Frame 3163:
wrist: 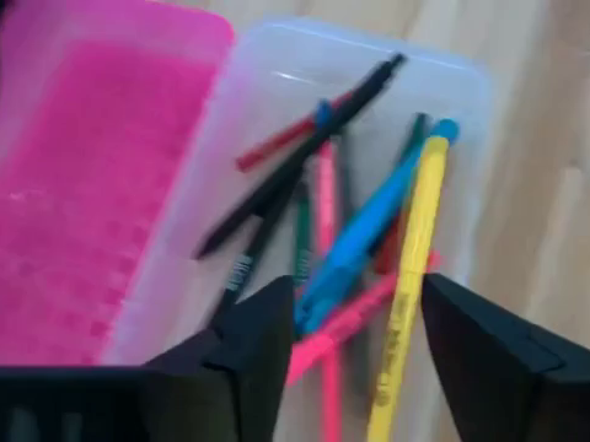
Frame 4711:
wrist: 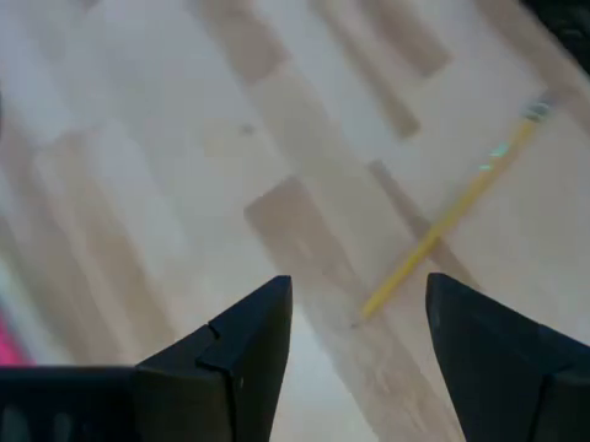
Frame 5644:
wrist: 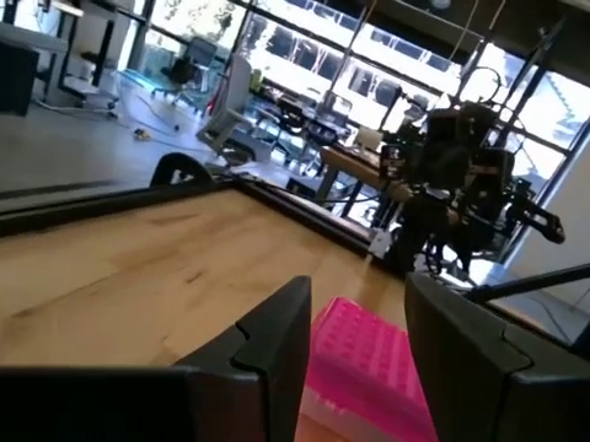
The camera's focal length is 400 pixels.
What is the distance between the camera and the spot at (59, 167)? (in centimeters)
268.6 centimetres

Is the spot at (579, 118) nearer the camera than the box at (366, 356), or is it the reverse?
the box at (366, 356)

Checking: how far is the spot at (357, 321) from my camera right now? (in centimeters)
38.6 centimetres

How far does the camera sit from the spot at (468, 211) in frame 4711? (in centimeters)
24.4 centimetres

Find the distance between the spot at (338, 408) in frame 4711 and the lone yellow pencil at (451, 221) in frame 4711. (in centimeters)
14.1 centimetres

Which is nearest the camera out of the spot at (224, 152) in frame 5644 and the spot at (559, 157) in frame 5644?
the spot at (224, 152) in frame 5644

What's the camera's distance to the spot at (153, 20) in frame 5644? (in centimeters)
484.4 centimetres

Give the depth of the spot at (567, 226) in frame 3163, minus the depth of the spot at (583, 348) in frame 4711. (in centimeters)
13.7 centimetres

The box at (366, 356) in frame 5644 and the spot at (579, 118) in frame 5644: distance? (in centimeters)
464.1 centimetres

